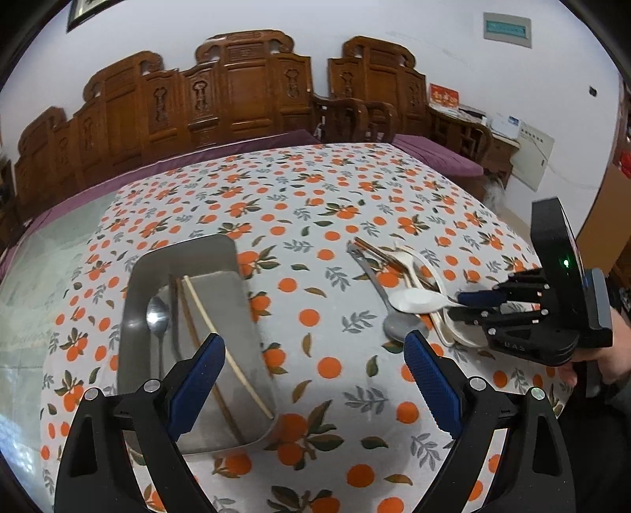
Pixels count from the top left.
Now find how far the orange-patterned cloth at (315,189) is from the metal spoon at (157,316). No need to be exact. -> 342 mm
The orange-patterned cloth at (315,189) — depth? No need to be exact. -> 436 mm
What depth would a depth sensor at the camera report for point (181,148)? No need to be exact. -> 994 mm
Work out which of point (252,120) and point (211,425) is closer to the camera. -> Point (211,425)
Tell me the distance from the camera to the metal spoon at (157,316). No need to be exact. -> 205 mm
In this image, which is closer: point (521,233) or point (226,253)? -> Point (226,253)
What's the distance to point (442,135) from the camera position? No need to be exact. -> 1210 mm
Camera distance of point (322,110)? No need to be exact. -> 995 mm
